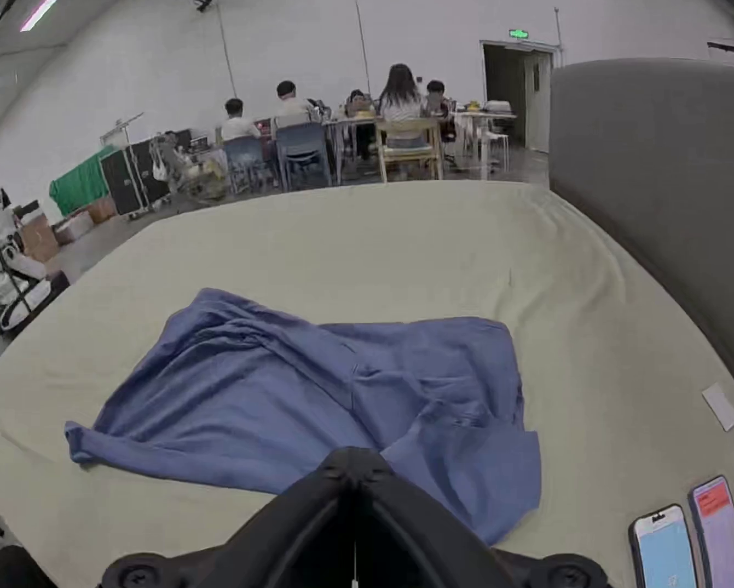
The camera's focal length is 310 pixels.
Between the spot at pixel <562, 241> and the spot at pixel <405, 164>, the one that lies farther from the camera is the spot at pixel <405, 164>.
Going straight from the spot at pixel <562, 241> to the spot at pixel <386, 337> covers 56.6 centimetres.
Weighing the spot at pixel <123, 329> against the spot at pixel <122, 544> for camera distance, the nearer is the spot at pixel <122, 544>.
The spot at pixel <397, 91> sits 241.1 centimetres from the camera.
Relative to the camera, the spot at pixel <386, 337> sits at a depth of 45.1 centimetres.
